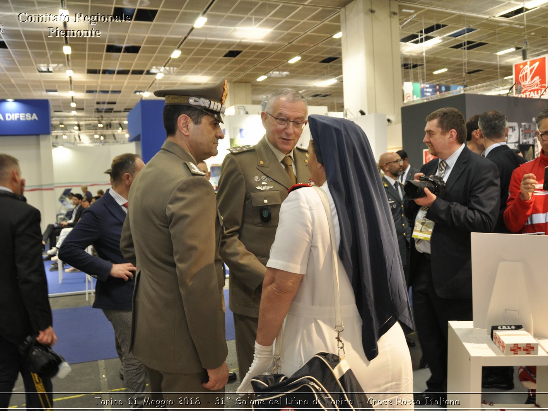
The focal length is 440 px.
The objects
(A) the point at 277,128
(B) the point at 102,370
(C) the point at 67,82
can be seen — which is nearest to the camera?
(A) the point at 277,128

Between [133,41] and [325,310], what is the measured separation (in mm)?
9612

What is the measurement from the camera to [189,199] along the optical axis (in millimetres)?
1412

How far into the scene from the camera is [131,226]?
5.11 feet

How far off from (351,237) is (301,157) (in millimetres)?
1086

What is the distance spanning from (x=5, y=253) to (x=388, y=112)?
7.98 metres

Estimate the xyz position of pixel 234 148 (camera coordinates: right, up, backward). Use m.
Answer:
(-0.19, 0.28, -2.13)

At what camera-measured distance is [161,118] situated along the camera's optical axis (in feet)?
19.7

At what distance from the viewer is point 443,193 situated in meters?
2.45

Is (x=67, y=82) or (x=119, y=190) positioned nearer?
(x=119, y=190)

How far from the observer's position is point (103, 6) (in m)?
7.14

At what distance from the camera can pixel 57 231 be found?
6.85 ft

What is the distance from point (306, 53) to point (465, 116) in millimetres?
7296

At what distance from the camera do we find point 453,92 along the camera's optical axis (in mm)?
8595

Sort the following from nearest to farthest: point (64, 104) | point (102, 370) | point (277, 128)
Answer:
1. point (277, 128)
2. point (102, 370)
3. point (64, 104)

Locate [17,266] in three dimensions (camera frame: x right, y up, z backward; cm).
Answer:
(-97, -23, -167)

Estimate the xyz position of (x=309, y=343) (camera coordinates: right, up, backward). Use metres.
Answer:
(0.11, -0.41, -1.31)

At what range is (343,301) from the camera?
1.31m

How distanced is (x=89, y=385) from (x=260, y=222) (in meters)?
1.84

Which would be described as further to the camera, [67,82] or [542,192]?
[67,82]

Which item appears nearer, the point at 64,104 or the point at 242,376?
the point at 242,376

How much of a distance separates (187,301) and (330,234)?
0.52 m

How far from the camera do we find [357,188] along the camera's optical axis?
1298 millimetres
